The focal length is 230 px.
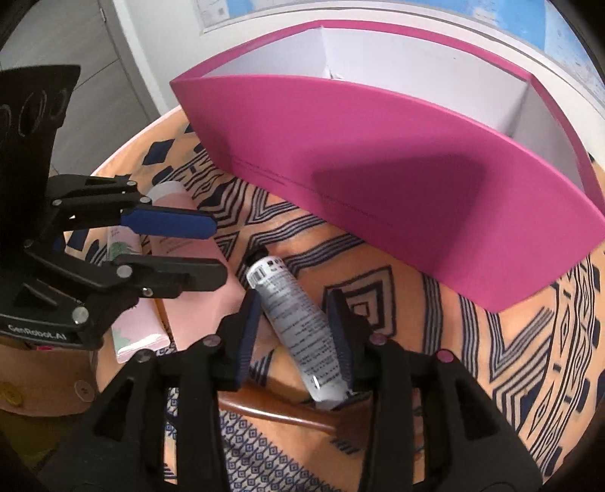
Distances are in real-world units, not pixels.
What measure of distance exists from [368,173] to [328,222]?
0.220ft

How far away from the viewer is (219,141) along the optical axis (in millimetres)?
171

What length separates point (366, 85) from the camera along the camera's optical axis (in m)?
0.07

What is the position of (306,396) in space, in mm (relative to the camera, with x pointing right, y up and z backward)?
(7, -86, -105)

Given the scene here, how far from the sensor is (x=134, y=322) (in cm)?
12.9

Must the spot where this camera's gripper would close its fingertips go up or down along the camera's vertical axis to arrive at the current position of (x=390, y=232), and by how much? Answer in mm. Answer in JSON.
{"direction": "up", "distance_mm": 40}

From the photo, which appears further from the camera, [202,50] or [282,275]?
[202,50]

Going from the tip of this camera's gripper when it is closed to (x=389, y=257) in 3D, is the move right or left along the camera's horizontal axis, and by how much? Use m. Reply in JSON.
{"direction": "right", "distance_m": 0.061}

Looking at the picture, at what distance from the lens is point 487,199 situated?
65 millimetres

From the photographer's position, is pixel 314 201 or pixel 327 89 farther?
pixel 314 201

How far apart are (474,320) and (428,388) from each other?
0.08 m

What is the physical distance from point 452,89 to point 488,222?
24.1 cm

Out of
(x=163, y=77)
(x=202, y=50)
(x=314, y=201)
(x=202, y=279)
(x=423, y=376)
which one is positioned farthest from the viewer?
(x=163, y=77)

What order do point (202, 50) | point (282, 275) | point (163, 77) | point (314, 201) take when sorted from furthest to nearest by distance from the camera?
point (163, 77)
point (202, 50)
point (314, 201)
point (282, 275)

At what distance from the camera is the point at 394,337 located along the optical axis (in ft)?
0.38

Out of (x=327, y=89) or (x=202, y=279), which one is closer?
(x=327, y=89)

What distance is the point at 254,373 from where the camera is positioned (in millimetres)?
116

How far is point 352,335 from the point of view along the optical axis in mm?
81

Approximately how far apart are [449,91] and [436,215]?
0.24 metres

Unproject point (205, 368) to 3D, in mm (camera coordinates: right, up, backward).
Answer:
(-28, -42, -63)

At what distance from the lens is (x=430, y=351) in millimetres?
105

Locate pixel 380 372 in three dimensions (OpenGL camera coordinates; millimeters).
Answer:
(28, -43, -61)

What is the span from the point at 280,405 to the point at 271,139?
149 millimetres

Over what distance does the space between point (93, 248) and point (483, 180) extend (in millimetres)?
334

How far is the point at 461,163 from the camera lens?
6.4cm

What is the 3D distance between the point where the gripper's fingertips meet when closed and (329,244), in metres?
0.05

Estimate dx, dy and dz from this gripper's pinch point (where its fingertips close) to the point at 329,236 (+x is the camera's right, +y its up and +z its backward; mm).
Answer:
(23, 38, -30)
